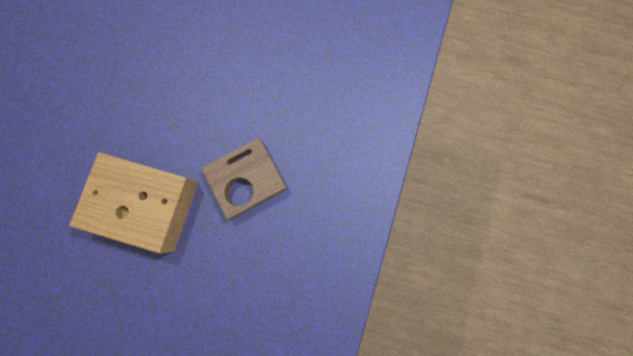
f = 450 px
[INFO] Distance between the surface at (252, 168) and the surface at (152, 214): 122 mm
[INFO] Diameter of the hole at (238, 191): 35 mm
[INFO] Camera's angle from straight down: 8°
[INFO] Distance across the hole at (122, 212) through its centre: 15 mm
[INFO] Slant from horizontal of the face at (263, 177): 0°
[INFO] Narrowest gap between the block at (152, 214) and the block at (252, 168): 15 mm
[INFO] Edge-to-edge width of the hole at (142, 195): 11 mm
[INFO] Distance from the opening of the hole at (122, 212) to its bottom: 15 mm
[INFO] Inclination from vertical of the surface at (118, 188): 90°
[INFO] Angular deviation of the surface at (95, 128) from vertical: 90°
